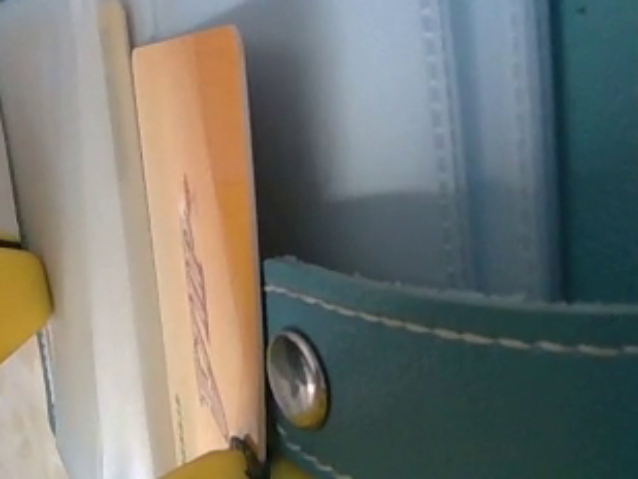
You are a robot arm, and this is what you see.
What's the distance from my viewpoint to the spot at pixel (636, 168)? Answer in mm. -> approx. 65 mm
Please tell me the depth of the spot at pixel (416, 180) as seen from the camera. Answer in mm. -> approx. 79 mm
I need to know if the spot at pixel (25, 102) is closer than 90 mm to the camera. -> no
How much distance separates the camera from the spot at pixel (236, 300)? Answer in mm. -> approx. 92 mm
